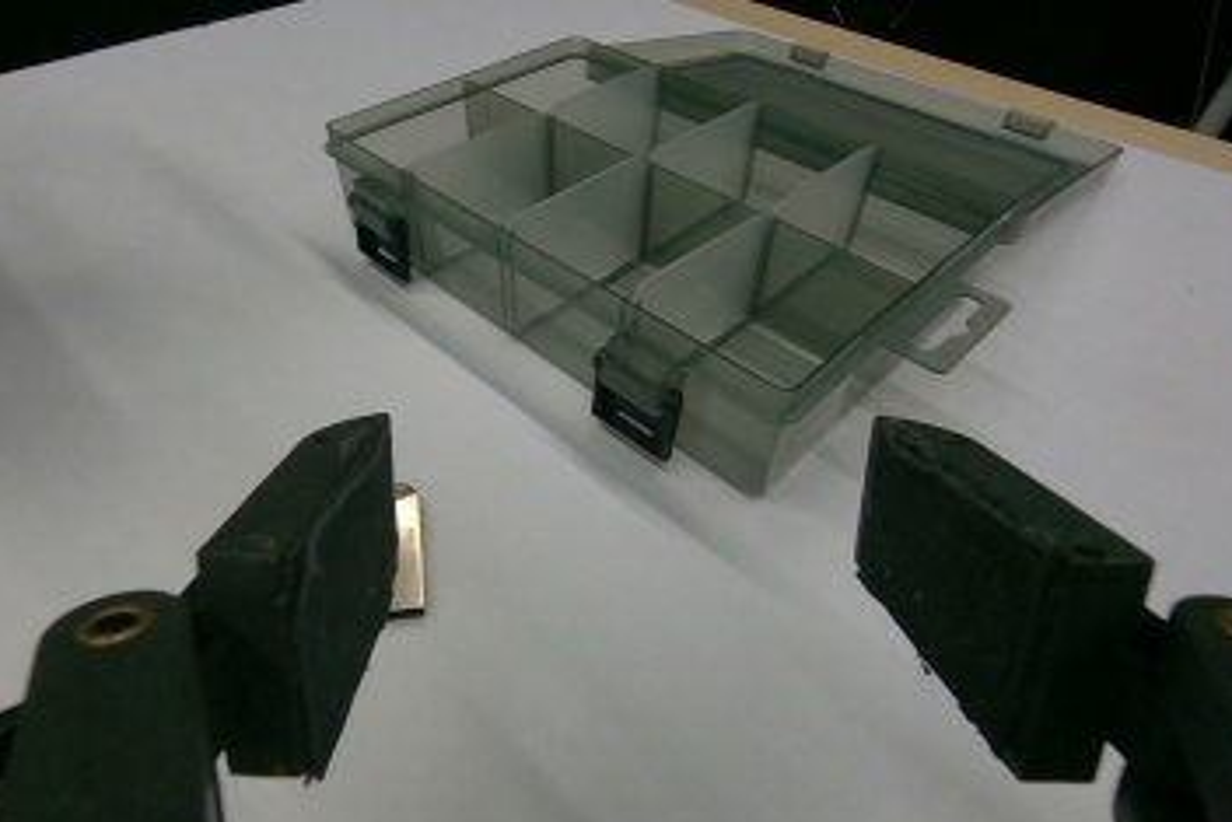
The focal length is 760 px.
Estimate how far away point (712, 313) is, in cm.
23.3
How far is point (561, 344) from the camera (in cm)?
22.9
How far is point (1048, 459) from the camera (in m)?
0.215
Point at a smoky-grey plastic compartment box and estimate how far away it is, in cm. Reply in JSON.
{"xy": [708, 204], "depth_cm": 24.4}
